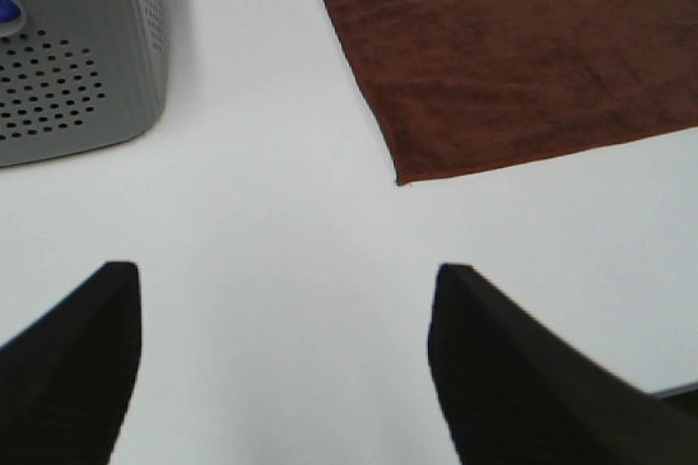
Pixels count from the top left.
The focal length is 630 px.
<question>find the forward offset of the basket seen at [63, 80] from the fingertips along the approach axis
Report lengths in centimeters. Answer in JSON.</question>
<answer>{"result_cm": 30.6}</answer>
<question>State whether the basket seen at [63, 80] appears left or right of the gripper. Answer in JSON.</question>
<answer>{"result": "left"}</answer>
